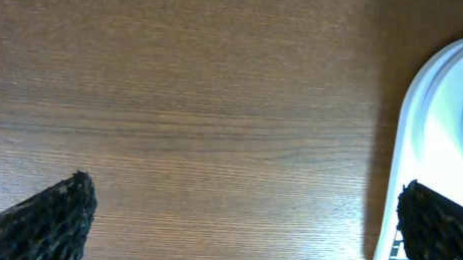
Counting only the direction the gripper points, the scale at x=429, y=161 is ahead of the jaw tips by 5.1 inches.
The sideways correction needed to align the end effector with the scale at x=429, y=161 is 5.4 inches to the right.
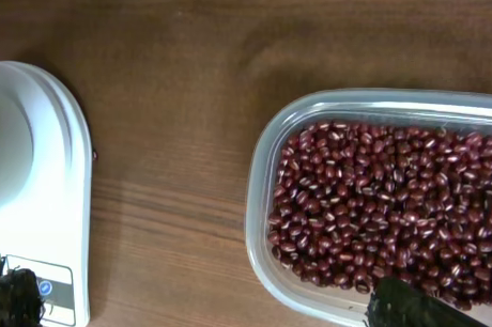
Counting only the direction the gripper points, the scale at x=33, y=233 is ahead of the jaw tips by 6.4 inches.
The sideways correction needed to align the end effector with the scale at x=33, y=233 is 5.8 inches to the left.
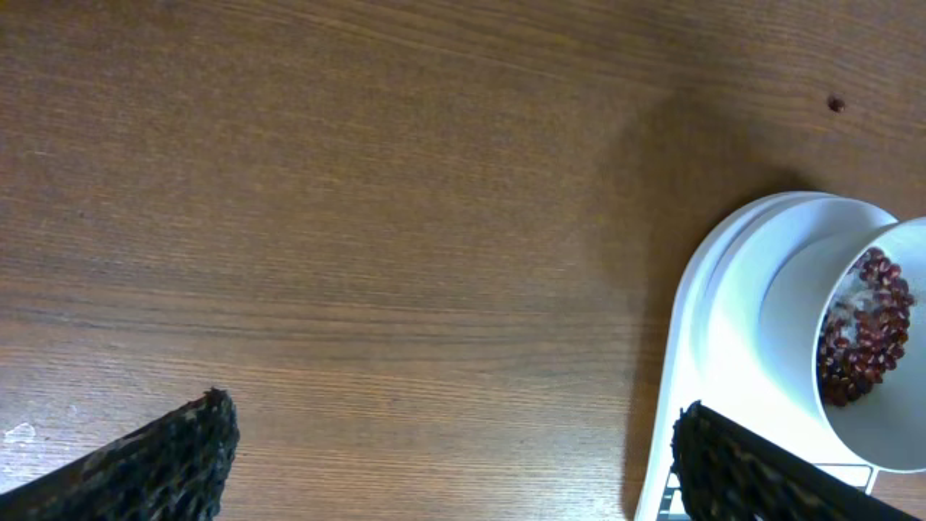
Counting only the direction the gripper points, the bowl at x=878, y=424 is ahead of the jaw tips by 4.4 inches.
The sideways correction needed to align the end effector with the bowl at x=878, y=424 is 8.7 inches to the right.
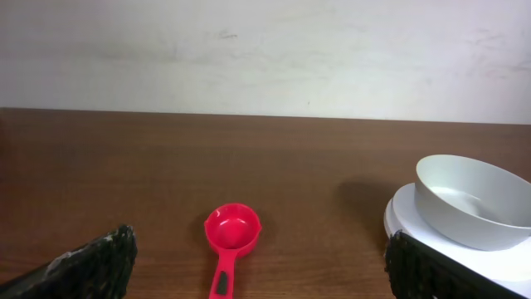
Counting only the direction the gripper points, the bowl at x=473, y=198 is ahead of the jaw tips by 7.7 inches.
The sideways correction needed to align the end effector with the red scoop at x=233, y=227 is 1.4 inches to the left.
